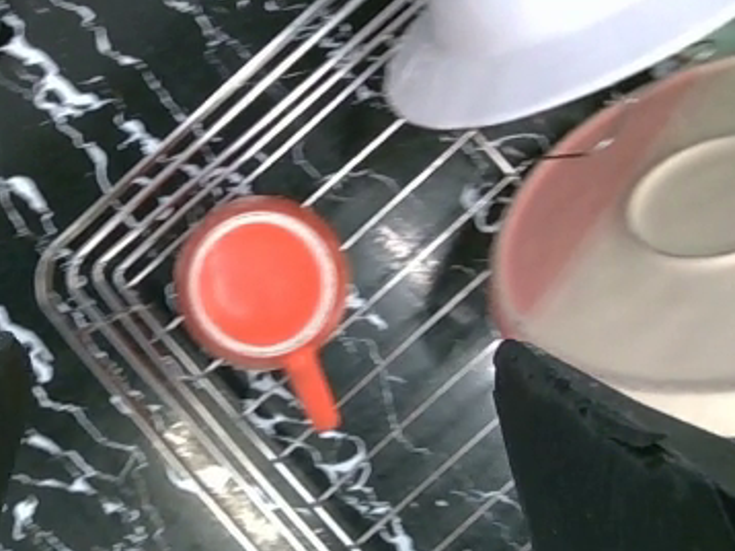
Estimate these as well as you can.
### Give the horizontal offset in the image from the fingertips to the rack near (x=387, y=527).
right: 0.063 metres

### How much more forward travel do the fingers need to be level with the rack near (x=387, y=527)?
about 0.086 metres

